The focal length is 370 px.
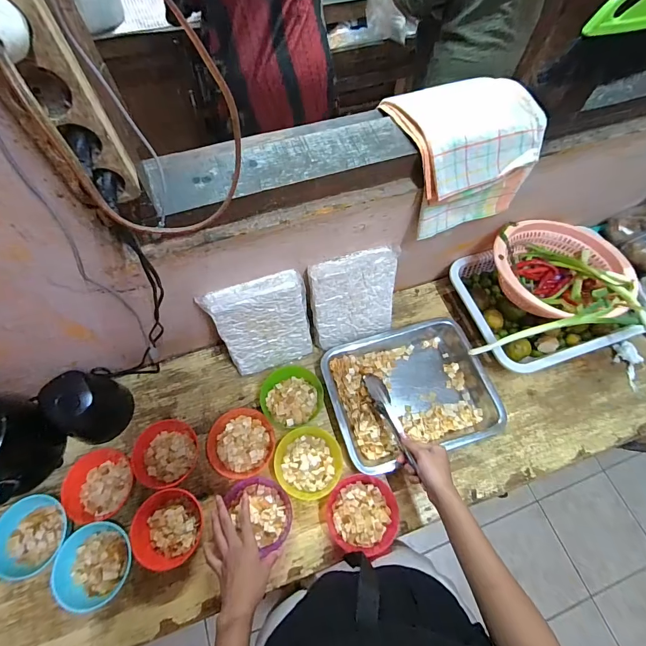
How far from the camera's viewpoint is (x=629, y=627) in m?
1.136

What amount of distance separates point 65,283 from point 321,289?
36.8 cm

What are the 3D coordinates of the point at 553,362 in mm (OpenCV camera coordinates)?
(436, 73, 703)

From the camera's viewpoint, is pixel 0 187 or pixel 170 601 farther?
pixel 170 601

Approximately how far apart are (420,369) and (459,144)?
429 millimetres

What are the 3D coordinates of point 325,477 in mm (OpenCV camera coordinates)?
(5, 270, 651)

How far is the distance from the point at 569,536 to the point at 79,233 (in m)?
1.588

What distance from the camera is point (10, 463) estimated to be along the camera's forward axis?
56.5 centimetres

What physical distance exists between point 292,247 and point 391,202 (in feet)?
0.545

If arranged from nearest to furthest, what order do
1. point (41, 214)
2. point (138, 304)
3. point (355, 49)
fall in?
point (41, 214) < point (138, 304) < point (355, 49)

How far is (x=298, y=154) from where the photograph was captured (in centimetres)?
49.6

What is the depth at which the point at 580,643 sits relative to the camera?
1136 mm

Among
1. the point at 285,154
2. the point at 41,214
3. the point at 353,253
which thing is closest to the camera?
the point at 41,214

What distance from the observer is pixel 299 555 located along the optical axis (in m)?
0.614

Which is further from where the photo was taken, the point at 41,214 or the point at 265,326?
the point at 265,326

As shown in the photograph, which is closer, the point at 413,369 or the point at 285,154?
the point at 285,154

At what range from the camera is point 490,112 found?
0.516m

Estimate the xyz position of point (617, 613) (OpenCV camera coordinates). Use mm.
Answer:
(896, 882, 1153)

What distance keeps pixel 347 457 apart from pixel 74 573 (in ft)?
1.474

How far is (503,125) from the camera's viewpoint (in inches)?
20.01

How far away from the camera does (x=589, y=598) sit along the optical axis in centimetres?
117.4

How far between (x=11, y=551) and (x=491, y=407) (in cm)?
82.9

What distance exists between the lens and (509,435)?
0.706 meters
